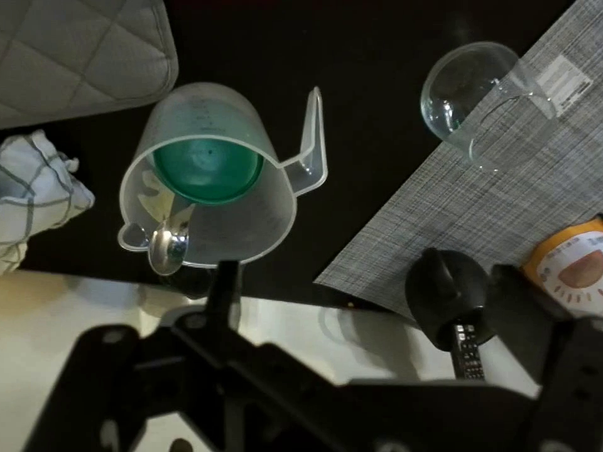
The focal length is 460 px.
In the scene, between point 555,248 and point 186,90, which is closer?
point 186,90

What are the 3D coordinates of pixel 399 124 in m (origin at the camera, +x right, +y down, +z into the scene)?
(0.098, -0.102, 0.471)

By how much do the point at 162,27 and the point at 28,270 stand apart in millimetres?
324

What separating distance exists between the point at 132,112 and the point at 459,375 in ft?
1.510

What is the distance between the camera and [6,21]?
0.323 m

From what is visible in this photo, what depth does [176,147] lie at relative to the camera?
1.142ft

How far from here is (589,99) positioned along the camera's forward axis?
494 millimetres

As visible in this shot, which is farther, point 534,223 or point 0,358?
point 534,223

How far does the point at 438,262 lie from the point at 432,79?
0.217 meters

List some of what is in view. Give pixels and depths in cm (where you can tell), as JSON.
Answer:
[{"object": "silver spoon", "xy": [168, 250], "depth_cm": 36.1}, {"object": "clear plastic measuring jug", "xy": [263, 229]}]

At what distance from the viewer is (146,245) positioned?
362mm

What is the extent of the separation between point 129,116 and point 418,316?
16.10 inches

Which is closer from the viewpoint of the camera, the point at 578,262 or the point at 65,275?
the point at 65,275

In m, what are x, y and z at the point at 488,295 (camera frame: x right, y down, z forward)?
(0.063, 0.024, 0.161)

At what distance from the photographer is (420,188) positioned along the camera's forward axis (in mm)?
535

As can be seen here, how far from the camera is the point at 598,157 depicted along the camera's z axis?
554mm

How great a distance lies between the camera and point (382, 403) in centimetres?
8.9

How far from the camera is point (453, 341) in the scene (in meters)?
0.556
